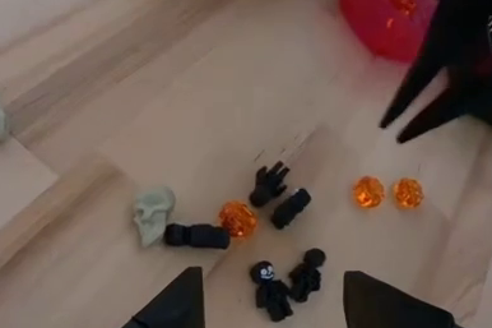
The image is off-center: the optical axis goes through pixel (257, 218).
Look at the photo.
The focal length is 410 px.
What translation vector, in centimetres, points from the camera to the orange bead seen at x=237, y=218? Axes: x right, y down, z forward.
-1.1, 0.0, 23.9
